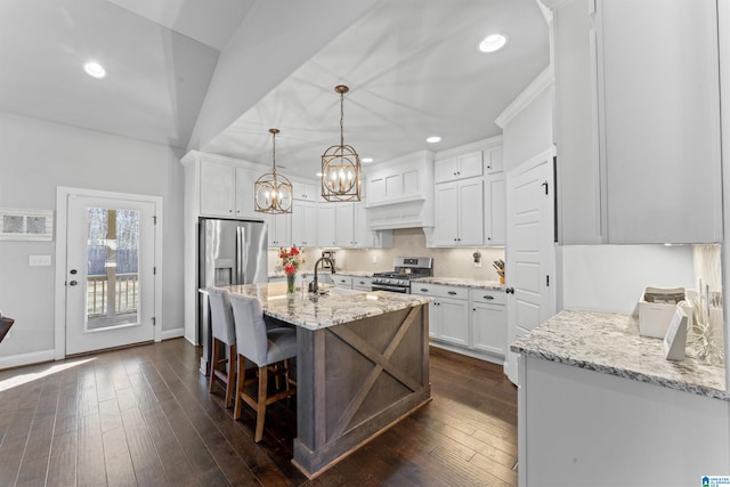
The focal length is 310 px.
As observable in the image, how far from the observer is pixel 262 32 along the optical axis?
280 cm

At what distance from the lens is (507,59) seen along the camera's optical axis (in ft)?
7.25

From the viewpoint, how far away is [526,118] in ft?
9.11

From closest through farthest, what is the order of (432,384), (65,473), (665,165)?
(665,165)
(65,473)
(432,384)

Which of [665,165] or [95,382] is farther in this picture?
[95,382]

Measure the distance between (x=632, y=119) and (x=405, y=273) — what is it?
395cm

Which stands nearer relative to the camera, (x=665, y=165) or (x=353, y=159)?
(x=665, y=165)

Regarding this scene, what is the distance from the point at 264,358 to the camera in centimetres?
218

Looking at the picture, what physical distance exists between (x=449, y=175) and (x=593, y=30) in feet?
10.5

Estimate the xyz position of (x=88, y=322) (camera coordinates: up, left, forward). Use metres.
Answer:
(-1.02, 3.57, 3.94)

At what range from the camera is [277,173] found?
5062mm

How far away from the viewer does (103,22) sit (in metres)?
3.00

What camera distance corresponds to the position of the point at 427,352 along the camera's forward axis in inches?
106

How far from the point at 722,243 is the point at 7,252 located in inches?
226

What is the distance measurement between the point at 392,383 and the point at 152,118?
4464mm

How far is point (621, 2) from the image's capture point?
106 cm

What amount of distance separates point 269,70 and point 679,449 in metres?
3.27

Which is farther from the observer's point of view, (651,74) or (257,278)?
(257,278)

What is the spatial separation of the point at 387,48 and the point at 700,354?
7.33 ft

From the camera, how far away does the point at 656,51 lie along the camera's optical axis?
0.99 meters

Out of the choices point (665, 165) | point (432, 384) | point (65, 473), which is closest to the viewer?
point (665, 165)

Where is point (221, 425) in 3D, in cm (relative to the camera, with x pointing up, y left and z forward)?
(-139, 109, 232)

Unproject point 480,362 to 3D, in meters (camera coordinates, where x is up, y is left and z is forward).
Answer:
(-1.39, -1.36, 3.58)
